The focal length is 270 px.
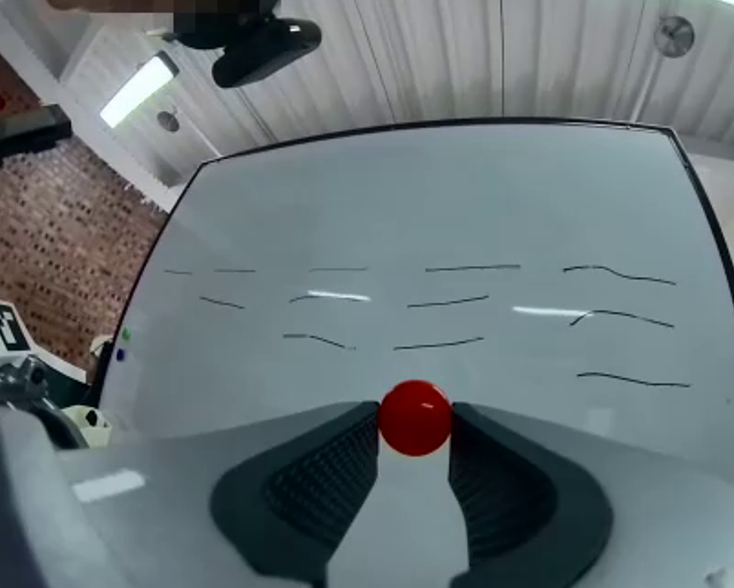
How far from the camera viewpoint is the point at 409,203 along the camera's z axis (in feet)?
1.411

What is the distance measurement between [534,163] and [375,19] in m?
1.508

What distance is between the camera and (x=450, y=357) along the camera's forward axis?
0.316 m

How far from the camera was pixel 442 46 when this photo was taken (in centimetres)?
115.6

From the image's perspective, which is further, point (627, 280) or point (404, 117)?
point (404, 117)

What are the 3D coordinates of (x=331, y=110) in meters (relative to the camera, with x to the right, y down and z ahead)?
(-0.304, -1.355, 1.818)

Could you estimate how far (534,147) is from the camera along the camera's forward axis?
0.380 m

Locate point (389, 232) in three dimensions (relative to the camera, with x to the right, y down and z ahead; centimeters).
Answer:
(3.4, -9.5, 42.2)

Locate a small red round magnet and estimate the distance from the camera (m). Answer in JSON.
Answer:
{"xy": [415, 419], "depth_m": 0.101}

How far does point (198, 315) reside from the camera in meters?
0.514

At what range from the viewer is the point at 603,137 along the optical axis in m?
0.327

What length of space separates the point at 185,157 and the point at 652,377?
3895 millimetres

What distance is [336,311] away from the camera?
15.83 inches

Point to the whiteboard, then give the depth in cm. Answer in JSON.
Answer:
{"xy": [448, 229], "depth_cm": 38.4}

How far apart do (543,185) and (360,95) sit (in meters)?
1.788

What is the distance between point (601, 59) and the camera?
840 mm

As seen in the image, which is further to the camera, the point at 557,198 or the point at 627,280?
the point at 557,198

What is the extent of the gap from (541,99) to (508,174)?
61.65 inches

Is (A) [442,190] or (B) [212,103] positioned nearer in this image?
(A) [442,190]
